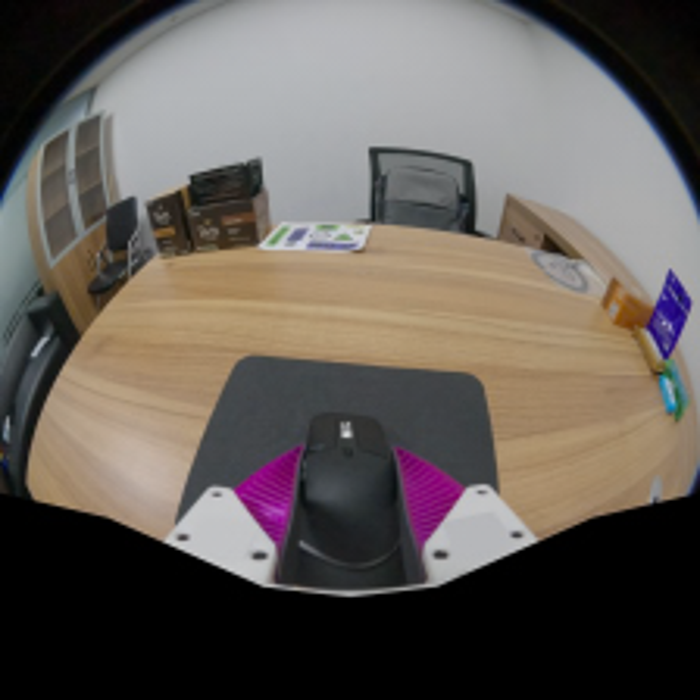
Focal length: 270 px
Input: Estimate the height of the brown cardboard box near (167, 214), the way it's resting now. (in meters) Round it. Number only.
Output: 0.14
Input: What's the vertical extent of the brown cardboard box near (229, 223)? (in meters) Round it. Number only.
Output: 0.09
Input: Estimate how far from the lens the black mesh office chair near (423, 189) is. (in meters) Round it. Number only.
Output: 0.81
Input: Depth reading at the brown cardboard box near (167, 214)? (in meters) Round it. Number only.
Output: 0.41
